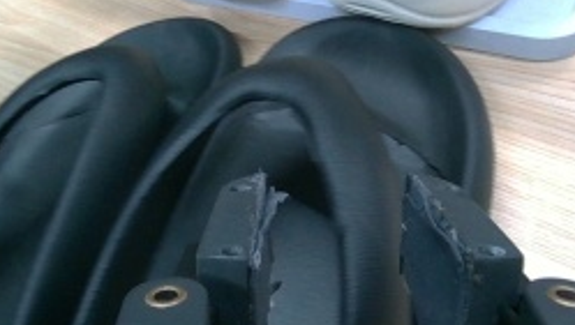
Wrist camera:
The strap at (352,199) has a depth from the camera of 0.119 m.
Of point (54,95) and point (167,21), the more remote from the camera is point (167,21).
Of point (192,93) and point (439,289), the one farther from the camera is point (192,93).
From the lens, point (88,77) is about 0.202 m away.
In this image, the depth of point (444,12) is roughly 0.213 m.
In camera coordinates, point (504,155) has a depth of 0.194 m.
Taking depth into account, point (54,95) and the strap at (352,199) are 0.153 m apart.
